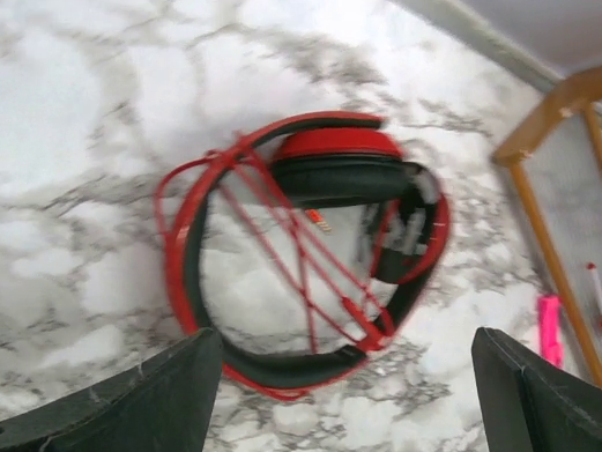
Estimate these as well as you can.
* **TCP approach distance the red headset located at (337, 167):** 15.1 centimeters
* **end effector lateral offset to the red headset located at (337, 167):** 1.3 centimeters left
